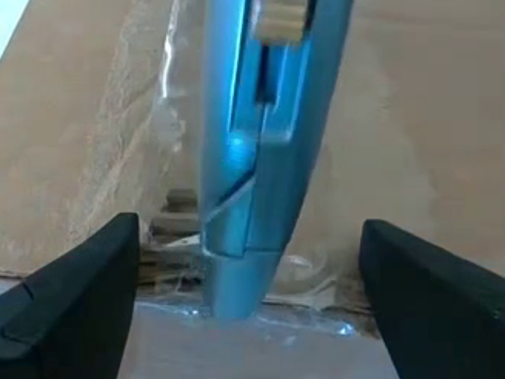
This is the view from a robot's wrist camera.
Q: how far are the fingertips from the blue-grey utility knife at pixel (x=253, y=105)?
~44 mm
